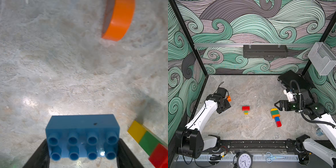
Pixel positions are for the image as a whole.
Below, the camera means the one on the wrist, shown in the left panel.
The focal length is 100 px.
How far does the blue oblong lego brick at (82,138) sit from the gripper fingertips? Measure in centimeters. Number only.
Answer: 1.7
